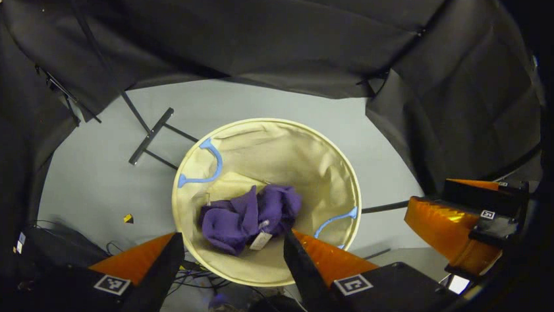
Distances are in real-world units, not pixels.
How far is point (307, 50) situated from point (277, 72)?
0.182 meters

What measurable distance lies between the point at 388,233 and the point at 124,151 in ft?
4.503

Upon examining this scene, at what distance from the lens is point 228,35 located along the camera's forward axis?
62.5cm

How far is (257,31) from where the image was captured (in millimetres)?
627

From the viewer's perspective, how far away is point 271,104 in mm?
971

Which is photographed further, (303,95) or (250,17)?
(303,95)

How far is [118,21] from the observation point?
42.4cm

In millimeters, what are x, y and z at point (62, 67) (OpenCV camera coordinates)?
(-867, -406, 447)

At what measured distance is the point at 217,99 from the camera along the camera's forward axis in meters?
0.907

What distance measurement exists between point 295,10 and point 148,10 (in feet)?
1.645

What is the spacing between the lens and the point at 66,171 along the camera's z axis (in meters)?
0.634

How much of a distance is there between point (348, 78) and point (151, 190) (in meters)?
1.094

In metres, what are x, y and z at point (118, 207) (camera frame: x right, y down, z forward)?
(-0.632, 0.263, 0.666)

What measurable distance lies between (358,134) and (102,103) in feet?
4.443

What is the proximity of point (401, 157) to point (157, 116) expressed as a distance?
1.366m

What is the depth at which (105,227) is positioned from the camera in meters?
0.616

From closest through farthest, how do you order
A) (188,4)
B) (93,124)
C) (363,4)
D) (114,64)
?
(188,4) < (363,4) < (114,64) < (93,124)

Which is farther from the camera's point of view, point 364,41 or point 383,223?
point 383,223

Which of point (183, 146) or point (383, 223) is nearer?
point (183, 146)

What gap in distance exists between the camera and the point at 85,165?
2.221 feet

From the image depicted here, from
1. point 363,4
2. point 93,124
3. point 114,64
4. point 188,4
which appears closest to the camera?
point 188,4

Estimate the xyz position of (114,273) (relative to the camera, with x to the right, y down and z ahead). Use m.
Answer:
(-0.077, 0.073, 0.068)

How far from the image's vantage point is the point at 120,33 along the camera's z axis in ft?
1.569
